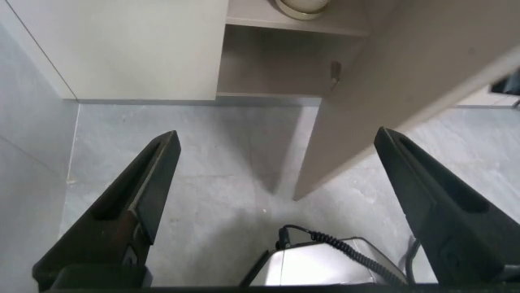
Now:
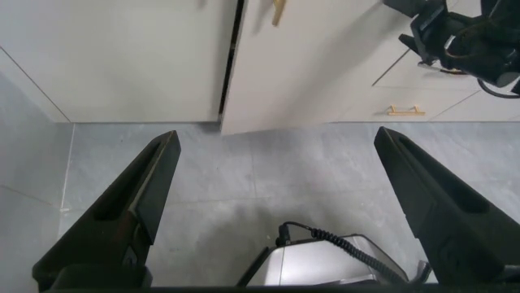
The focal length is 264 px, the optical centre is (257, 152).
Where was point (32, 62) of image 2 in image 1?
[45, 33]
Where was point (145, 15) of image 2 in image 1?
out of view
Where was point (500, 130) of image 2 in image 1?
[488, 116]
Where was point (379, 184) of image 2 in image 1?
[371, 163]
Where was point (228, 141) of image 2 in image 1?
[226, 121]
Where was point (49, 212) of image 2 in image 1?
[57, 181]
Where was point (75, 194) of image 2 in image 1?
[80, 168]
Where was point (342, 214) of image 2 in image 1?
[336, 190]
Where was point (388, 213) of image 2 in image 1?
[380, 190]
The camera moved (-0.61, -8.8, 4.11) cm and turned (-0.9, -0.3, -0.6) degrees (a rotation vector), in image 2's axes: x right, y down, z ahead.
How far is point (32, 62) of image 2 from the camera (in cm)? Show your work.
In image 1: (45, 33)
Lens distortion: small
Corrected for the turn = (45, 33) rotated by (0.9, 0.3, 0.6) degrees = (47, 26)
Disparity in y = 26 - 62 = -36 px
Pixels from centre = 26 - 152 = -126 px
Depth = (focal length * move down - pixels from centre * move ahead) / disparity = (264 * (-8.8) - (-126) * 4.11) / (-36) = (-2323.2 - (-517.86)) / (-36) = -1805.34 / (-36) = 50.1 cm
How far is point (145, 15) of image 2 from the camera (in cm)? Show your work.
In image 1: out of view, so can't triangulate
Depth by eye: about 43.0 cm
